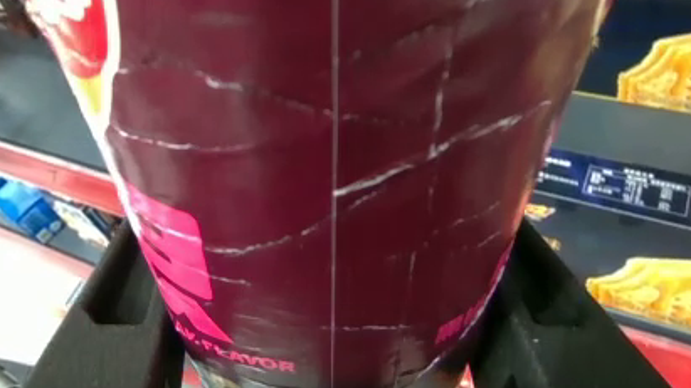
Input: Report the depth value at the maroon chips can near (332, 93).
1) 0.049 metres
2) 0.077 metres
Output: 1
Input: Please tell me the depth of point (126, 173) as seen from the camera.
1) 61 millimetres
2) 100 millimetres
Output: 1
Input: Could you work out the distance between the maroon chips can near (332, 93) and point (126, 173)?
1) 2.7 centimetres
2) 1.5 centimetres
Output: 1
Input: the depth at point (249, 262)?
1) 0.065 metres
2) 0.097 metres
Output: 1
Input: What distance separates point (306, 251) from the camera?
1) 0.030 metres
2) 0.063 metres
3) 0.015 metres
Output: 2
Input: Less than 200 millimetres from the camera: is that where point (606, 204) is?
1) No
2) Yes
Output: 1
